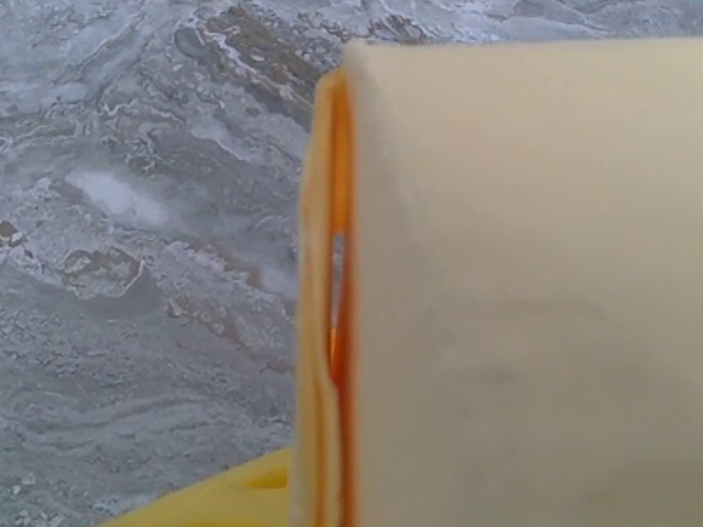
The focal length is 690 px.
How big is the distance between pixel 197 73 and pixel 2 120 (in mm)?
67

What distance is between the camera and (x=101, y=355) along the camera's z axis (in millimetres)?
185

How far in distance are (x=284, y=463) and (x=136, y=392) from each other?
0.364 ft

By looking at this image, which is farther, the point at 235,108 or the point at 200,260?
the point at 235,108

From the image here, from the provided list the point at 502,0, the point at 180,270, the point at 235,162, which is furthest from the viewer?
the point at 502,0

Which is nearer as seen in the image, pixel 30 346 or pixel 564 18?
pixel 30 346

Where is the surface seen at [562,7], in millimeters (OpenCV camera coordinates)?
(97, -118, 311)

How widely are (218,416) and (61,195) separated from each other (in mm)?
83

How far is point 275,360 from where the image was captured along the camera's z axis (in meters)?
0.197

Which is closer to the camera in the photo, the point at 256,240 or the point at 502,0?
the point at 256,240

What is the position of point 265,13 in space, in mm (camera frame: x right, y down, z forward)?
(-34, -98, 261)

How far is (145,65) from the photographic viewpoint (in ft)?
0.770

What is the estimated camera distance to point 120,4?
24.5 centimetres

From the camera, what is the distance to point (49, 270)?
0.192m

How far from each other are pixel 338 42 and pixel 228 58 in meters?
0.045

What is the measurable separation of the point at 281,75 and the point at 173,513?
7.93 inches

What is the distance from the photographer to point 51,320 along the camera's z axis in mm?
186

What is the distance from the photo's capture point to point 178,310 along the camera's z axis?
7.75 inches

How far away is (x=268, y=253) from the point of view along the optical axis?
213 millimetres

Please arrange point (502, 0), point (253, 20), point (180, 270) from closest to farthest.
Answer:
point (180, 270), point (253, 20), point (502, 0)

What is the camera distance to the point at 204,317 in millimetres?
198

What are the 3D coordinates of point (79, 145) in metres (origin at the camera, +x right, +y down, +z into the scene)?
(-0.087, -0.038, 0.213)

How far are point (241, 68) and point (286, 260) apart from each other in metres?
0.079
